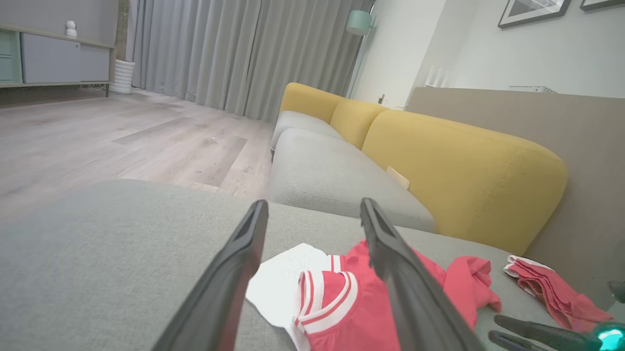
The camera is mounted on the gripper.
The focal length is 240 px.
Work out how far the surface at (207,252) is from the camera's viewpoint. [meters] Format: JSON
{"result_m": 0.307}
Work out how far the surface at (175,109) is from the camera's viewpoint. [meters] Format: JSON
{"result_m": 2.719}
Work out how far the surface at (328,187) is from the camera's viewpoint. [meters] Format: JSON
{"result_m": 0.762}
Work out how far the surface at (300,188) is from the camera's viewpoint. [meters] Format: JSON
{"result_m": 0.735}
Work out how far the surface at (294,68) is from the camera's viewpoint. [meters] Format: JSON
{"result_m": 3.530}
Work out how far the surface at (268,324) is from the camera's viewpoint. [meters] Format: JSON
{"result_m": 0.242}
